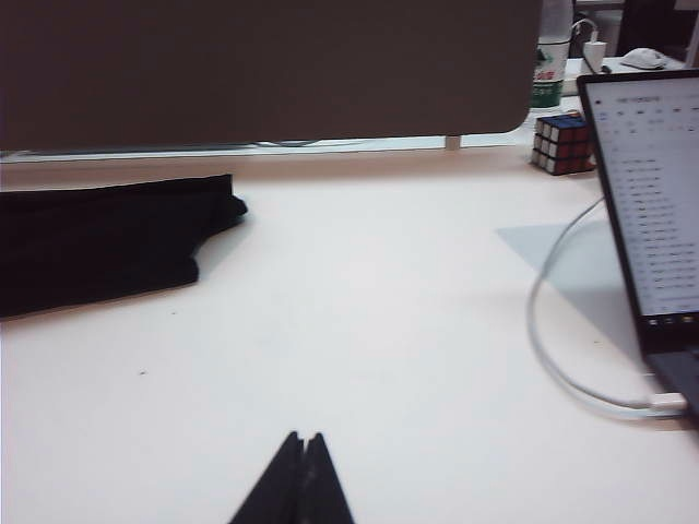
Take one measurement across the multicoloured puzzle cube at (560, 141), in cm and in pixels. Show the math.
Actual size ≈ 7.2 cm
Endpoints: (557, 116), (564, 173)
Size in pixels = √((564 - 557)² + (173 - 116)²) = 57 px
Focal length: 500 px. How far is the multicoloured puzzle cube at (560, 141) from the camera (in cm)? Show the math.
Depth = focal length · actual size / size in pixels = 500 · 7.2 / 57 = 63.2 cm
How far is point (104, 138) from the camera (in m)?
0.748
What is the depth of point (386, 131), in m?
0.721
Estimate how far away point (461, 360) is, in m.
0.340
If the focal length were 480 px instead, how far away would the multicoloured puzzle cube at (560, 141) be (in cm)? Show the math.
Depth = focal length · actual size / size in pixels = 480 · 7.2 / 57 = 60.6 cm
